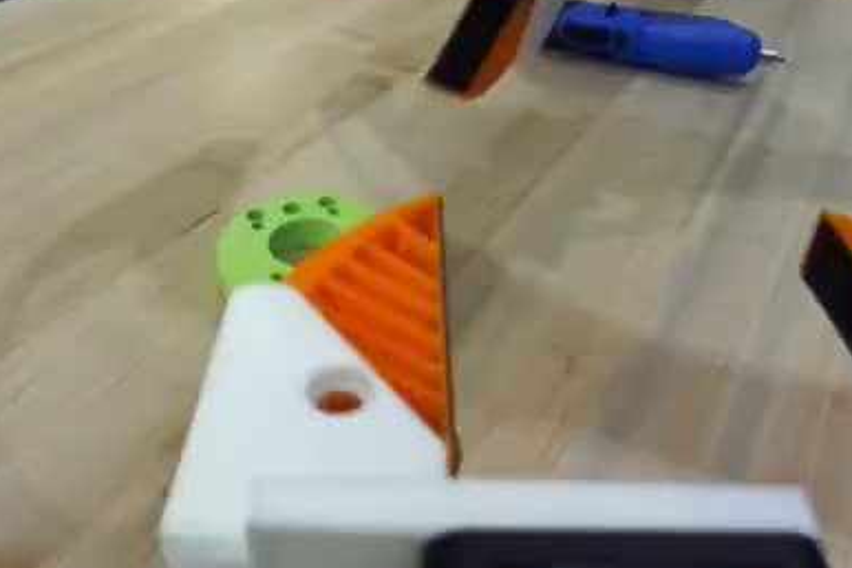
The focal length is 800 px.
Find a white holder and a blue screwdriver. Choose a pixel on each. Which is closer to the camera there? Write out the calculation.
White holder: at (294, 434), depth ≈ 12.3 cm
Blue screwdriver: at (656, 38), depth ≈ 61.2 cm
Comparison: 12.3 < 61.2
Answer: white holder
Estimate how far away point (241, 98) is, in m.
0.550
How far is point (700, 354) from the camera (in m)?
0.393
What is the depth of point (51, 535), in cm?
29.2
